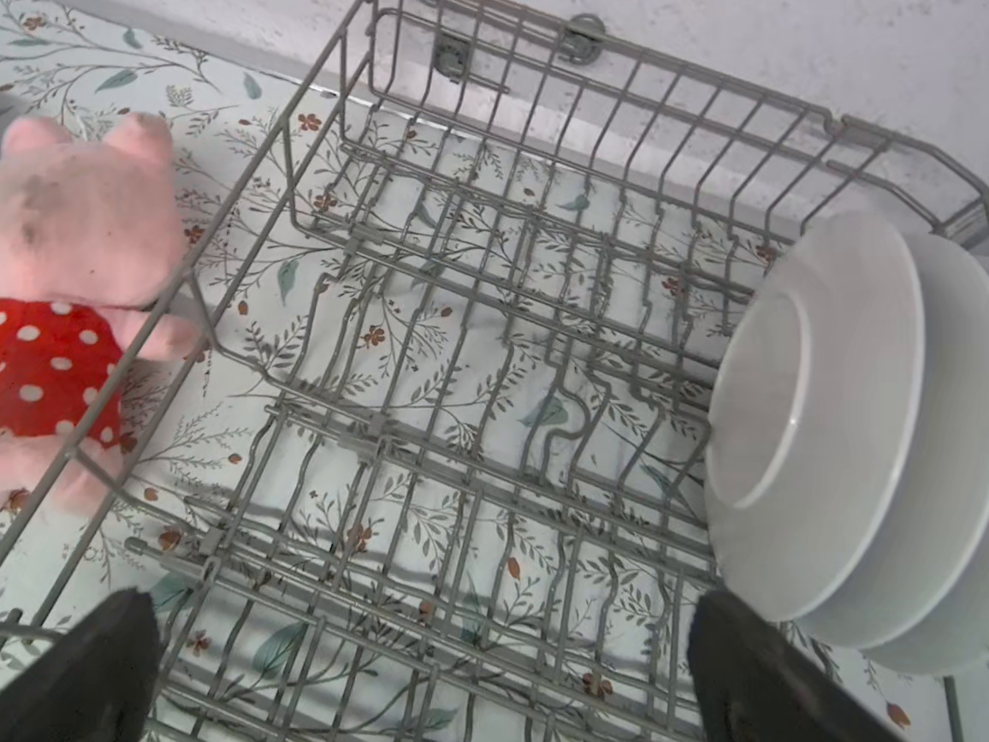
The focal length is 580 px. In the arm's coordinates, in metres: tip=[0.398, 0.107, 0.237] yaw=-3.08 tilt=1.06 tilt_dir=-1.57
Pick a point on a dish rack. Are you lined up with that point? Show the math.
Dish rack: pixel (531, 205)
Going straight down, the gripper lands at: (370, 677)
Gap right in the picture ≈ 0.107 m
Gap up in the picture ≈ 0.280 m
Picture right, in the arm's axes = (cos(yaw), sin(yaw)) = (cos(-3.08), sin(-3.08)) = (-0.998, -0.062)
Picture up, in the arm's axes = (-sin(yaw), cos(yaw)) = (0.062, -0.998)
Move = gap right * picture right + gap up * picture up = 0.107 * (-0.998, -0.062) + 0.280 * (0.062, -0.998) = (-0.089, -0.286) m
New position = tip + move = (0.398, 0.107) + (-0.089, -0.286) = (0.309, -0.179) m
Length of the move = sqrt((-0.089)^2 + (-0.286)^2) = 0.300 m
Lined up (within 0.02 m)? 0.300 >= 0.02, so no
